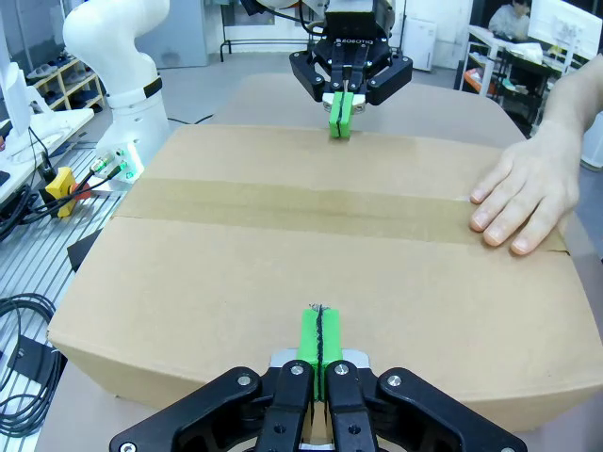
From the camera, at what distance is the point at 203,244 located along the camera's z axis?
0.205 m

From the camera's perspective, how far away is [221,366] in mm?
143

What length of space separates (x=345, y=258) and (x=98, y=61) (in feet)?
1.753

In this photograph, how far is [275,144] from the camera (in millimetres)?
295

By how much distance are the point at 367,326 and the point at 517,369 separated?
0.081 meters

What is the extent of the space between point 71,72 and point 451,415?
3489 millimetres

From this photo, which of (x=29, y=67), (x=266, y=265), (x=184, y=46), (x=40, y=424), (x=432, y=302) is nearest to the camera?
(x=432, y=302)

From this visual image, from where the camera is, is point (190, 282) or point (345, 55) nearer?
point (190, 282)

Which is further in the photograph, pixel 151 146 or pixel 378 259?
pixel 151 146

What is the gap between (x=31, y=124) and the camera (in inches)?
31.13

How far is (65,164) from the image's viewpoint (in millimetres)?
740

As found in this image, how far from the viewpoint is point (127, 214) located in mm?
228

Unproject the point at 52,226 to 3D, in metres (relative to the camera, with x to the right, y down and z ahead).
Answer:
(-0.524, -0.016, 0.581)

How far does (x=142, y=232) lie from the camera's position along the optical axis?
20.7 cm

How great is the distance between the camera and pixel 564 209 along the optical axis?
0.205 meters

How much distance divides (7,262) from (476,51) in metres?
3.580

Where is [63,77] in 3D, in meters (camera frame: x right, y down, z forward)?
(-2.132, -1.397, 2.287)

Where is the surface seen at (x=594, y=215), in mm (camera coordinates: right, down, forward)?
(2080, -133, 1789)

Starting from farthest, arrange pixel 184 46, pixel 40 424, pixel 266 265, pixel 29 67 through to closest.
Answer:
pixel 184 46 → pixel 29 67 → pixel 40 424 → pixel 266 265

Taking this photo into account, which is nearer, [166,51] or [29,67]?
[29,67]

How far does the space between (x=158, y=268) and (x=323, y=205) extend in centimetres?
11.7

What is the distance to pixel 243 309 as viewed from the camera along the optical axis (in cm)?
16.7

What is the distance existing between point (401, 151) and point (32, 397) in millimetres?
560
